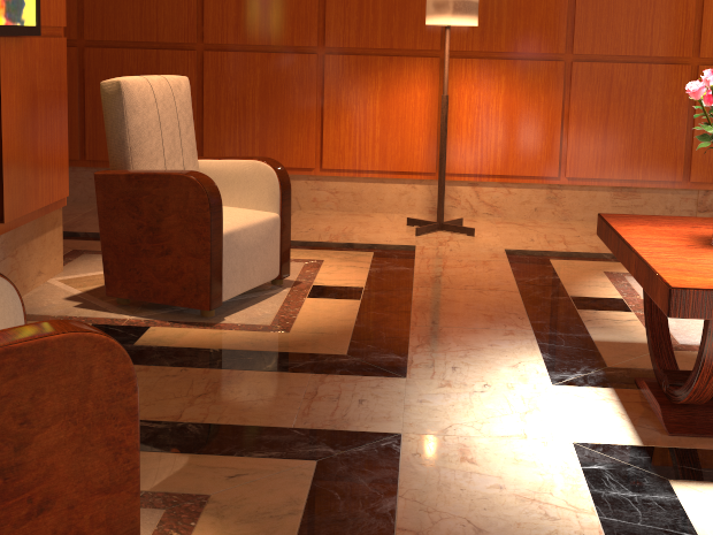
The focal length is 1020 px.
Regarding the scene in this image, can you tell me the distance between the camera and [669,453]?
2.98m

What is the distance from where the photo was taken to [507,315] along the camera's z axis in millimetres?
4386

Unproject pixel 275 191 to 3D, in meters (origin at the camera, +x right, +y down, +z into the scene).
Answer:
(-0.37, -0.35, 4.64)

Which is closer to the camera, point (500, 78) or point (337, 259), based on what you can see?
point (337, 259)

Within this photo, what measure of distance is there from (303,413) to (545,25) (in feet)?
13.2

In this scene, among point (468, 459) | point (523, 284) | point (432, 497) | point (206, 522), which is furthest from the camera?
point (523, 284)

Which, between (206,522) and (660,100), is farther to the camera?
(660,100)

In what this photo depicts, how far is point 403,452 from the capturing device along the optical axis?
2935mm

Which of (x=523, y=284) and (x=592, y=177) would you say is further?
(x=592, y=177)

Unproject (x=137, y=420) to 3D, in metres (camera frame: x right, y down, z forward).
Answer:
(-0.43, 0.30, 2.05)

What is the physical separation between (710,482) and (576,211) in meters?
4.08

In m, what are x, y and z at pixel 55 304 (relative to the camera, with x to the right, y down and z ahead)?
(-1.28, 0.15, 4.38)

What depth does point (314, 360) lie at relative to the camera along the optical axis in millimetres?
3724

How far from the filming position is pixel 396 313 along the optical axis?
438 centimetres

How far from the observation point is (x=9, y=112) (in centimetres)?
413

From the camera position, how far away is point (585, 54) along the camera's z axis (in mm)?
6467

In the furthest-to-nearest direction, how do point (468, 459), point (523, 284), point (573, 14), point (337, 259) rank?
point (573, 14), point (337, 259), point (523, 284), point (468, 459)

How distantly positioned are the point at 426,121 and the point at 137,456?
15.8 ft

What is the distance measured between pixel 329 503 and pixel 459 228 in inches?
146

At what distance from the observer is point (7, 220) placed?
4180mm

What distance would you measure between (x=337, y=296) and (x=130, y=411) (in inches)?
103

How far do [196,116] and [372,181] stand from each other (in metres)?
1.25

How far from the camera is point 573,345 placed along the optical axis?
3.99 m
